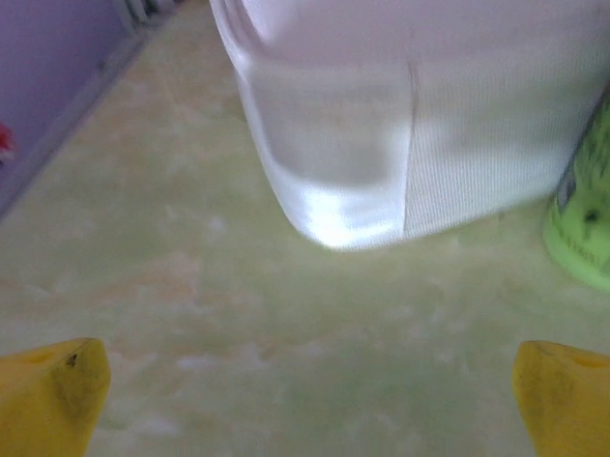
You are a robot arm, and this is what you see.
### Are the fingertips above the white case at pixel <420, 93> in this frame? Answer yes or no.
No

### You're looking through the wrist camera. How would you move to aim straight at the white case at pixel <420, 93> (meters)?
right: 0.034, up: 0.042

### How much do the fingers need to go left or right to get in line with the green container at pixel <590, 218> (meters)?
right: 0.100

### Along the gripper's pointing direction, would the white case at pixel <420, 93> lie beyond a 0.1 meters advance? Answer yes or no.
No

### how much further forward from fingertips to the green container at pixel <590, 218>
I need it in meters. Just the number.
0.057

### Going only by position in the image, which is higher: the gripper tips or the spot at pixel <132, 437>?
The gripper tips

